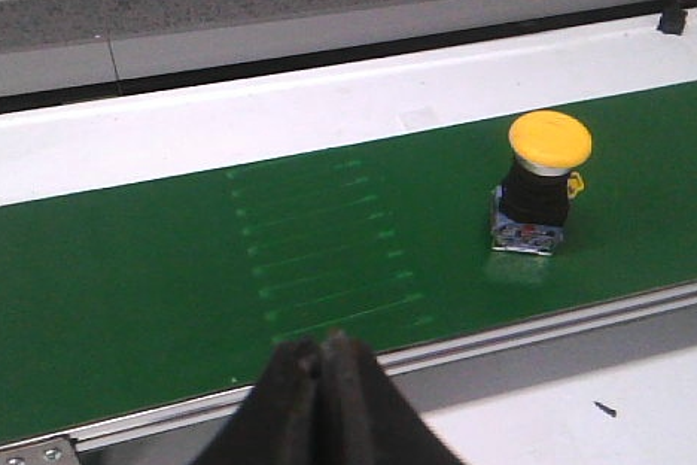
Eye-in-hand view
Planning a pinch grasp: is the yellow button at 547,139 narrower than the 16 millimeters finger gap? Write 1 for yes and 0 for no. 0
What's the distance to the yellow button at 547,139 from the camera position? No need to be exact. I'd say 357 millimeters.
